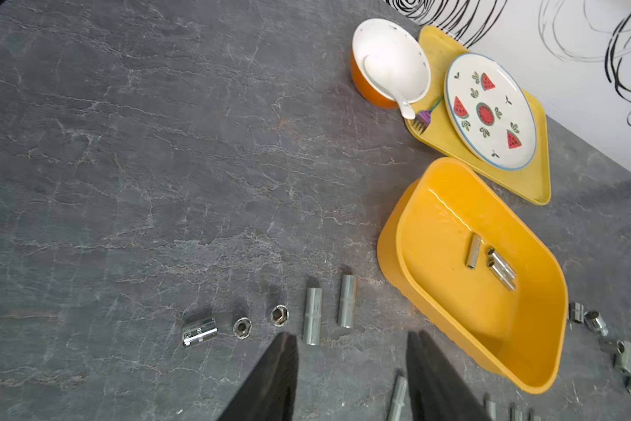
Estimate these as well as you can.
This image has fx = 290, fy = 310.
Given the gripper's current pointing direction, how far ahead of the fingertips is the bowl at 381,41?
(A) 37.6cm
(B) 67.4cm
A
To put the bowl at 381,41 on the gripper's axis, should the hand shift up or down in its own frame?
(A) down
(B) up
B
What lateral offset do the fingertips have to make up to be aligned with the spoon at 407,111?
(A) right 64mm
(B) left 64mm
A
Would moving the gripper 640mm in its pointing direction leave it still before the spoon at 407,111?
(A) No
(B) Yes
A
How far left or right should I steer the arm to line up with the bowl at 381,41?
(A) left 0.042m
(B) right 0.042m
B
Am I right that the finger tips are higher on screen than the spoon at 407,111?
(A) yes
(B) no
B
